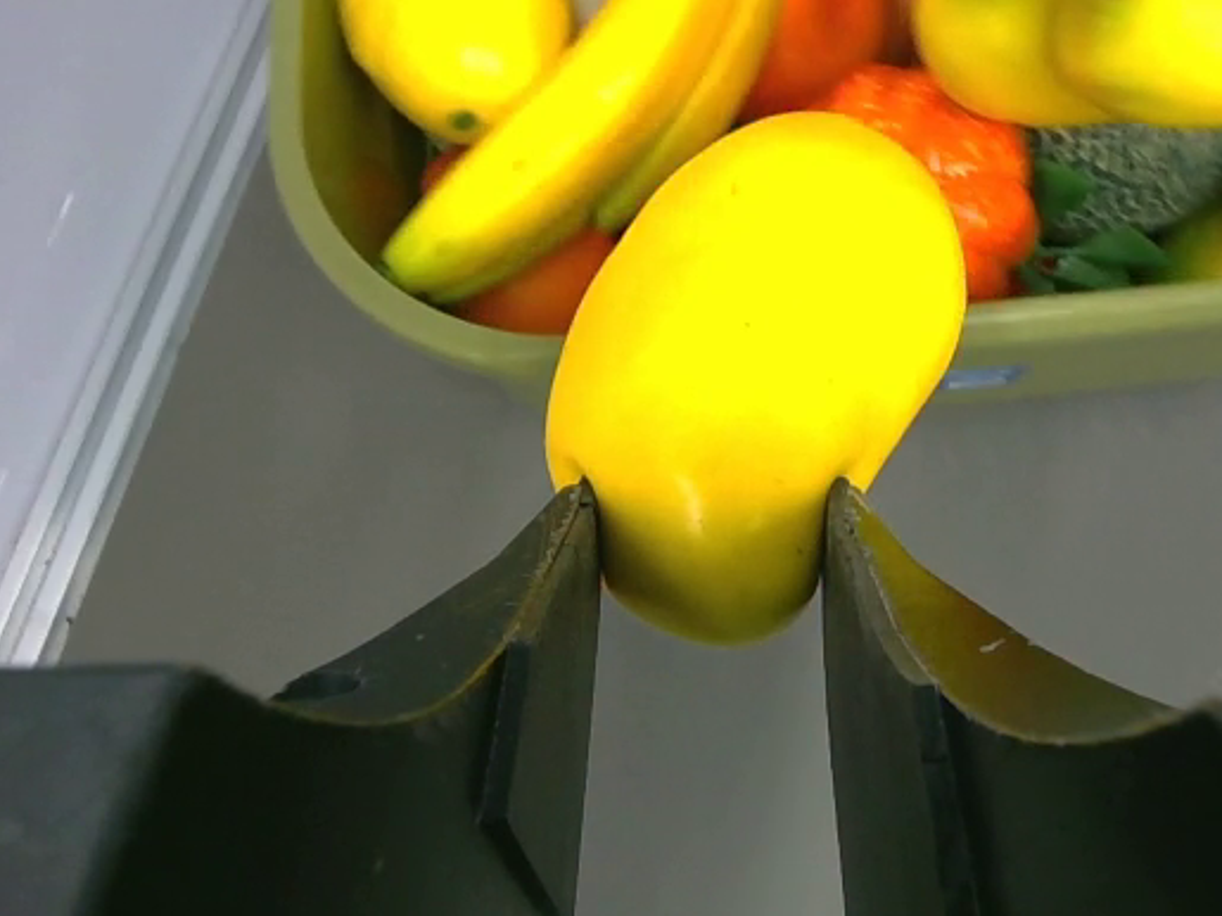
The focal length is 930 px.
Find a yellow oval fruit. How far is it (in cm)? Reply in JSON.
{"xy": [765, 335], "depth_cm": 13.7}
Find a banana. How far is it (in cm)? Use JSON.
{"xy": [520, 193], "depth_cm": 22.9}
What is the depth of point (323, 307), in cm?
39.8
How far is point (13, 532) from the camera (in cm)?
38.5
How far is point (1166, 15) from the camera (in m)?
0.185
